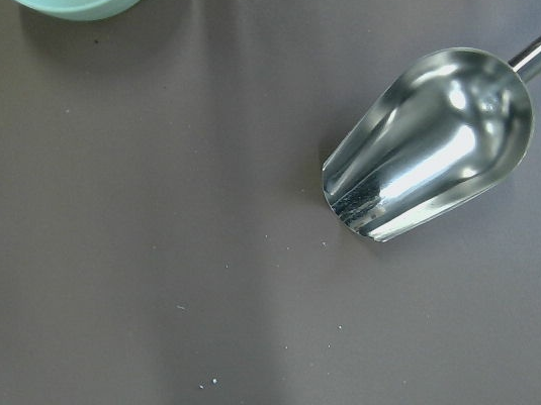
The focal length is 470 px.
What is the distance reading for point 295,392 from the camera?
34.5 centimetres

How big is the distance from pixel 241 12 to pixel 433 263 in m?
0.238

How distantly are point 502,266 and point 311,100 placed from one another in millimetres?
186

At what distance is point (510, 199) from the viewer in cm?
33.6

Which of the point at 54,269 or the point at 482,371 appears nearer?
the point at 482,371

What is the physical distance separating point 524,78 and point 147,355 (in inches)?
13.00

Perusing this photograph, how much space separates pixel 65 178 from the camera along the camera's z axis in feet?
1.205

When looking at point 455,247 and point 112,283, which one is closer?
point 455,247

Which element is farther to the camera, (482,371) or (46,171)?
(46,171)

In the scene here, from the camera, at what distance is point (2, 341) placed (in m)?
0.366

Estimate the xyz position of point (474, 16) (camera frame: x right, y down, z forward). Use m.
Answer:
(0.152, -0.138, 0.344)

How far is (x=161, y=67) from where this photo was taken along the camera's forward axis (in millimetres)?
364

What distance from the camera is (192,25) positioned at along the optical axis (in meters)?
0.363

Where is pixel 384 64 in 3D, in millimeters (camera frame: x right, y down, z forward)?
(85, -104, 348)

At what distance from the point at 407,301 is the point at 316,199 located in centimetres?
10.1

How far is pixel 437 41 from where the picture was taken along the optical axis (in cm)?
34.5

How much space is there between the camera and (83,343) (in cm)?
36.1

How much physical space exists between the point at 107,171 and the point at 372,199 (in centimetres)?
20.1

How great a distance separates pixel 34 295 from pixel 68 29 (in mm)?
208

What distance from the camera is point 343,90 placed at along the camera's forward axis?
0.350 metres

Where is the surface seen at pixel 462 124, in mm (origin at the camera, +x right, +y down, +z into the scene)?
(130, -53, 313)
